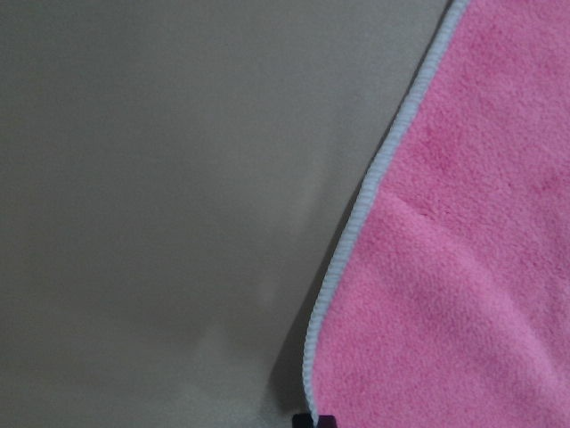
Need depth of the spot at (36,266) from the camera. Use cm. 14.6 centimetres
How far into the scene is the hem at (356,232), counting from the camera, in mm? 167 millimetres
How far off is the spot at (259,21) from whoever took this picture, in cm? 15.8 centimetres
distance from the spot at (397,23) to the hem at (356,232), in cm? 8.7 centimetres
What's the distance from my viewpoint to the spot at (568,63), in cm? 17.7 centimetres
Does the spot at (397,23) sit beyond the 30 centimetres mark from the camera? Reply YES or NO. NO
